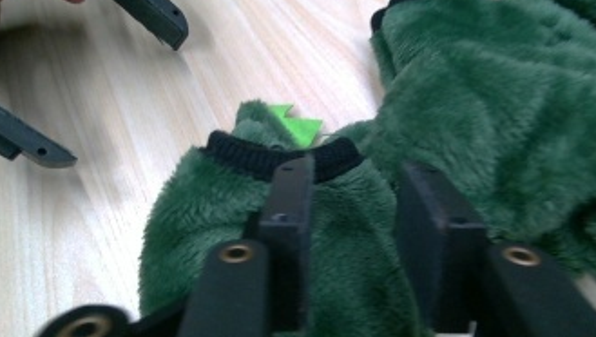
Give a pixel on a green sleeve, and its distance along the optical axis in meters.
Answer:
(332, 243), 0.103 meters

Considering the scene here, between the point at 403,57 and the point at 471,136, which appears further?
the point at 403,57

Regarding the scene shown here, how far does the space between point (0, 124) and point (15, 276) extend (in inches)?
2.54

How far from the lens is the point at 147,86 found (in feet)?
0.693

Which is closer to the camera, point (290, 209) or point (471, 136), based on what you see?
point (290, 209)

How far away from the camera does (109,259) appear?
0.547ft

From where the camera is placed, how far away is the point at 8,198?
0.624 feet

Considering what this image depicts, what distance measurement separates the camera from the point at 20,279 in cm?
16.9

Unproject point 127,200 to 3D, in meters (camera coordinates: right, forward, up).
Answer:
(-0.076, 0.179, -0.014)

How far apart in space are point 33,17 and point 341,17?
0.650 feet

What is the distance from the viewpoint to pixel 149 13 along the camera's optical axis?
0.197 m

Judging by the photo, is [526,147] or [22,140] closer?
[526,147]

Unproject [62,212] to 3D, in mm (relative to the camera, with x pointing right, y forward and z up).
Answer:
(-106, 182, -20)

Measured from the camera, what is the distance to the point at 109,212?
0.178 metres

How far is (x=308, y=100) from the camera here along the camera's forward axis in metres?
0.190

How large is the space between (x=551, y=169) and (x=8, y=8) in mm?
325

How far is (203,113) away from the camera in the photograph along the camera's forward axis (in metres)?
0.196

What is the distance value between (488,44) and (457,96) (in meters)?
0.032
